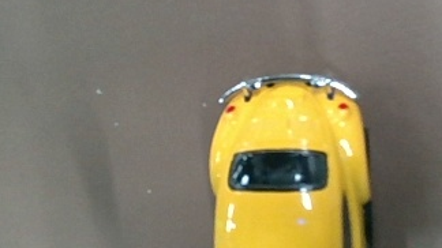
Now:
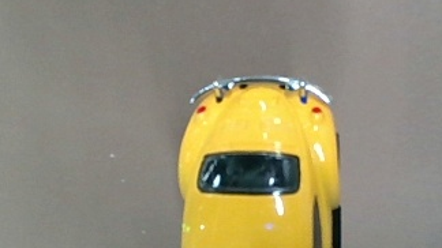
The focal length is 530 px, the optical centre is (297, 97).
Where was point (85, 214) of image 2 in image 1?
[73, 173]
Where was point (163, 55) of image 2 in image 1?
out of view
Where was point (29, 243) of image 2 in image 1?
[10, 215]
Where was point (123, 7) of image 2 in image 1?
out of view
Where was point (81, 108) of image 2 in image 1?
[54, 33]
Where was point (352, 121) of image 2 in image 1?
[415, 11]
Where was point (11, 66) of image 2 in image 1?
out of view
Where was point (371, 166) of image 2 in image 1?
out of view
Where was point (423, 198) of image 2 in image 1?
out of view
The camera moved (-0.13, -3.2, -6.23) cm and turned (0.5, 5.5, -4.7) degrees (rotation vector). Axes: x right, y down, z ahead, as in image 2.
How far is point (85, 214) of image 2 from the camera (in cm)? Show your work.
Same point in image 1: (73, 173)
Lens distortion: small
With the camera's turn undone = (73, 173) rotated by (-0.5, -5.5, 4.7) degrees = (4, 160)
Parallax in x = 4 - 85 = -81 px
Pixels from centre = 4 - 297 = -293 px
Depth = (focal length · move right - pixels from centre · move ahead) / parallax = (530 · (-0.13) - (-293) · (-6.23)) / (-81) = (-68.9 - 1825.39) / (-81) = -1894.29 / (-81) = 23.4 cm
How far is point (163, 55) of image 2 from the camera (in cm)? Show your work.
Same point in image 1: out of view, so can't triangulate
Depth ≈ 22.4 cm
